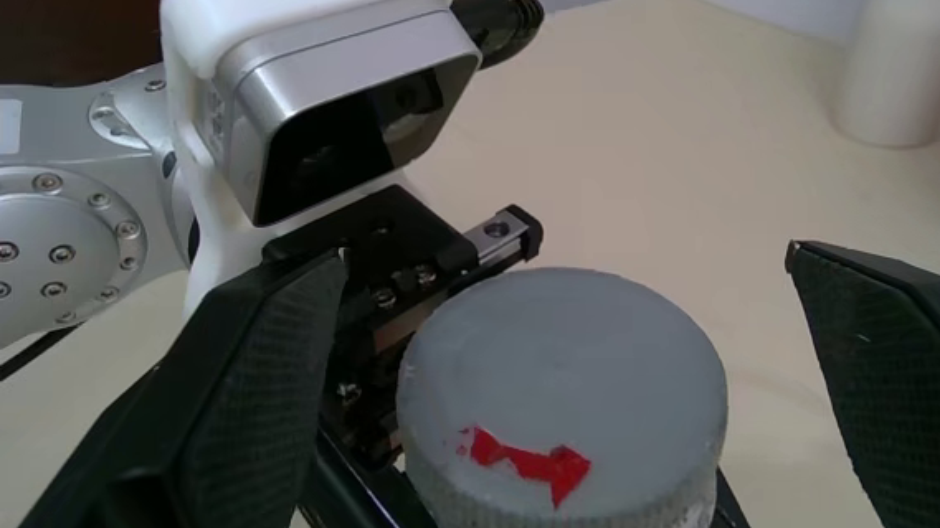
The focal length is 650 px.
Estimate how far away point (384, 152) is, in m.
0.127
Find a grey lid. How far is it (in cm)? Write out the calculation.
Location: (562, 428)
Edge pixels: (398, 411), (726, 411)
Span in the image = 726 − 398 = 328 px
True span ≈ 4.6 cm
Depth = focal length × true span ÷ span in the image = 650 × 4.6 ÷ 328 = 9.1 cm
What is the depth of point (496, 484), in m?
0.081
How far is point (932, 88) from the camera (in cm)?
47.4
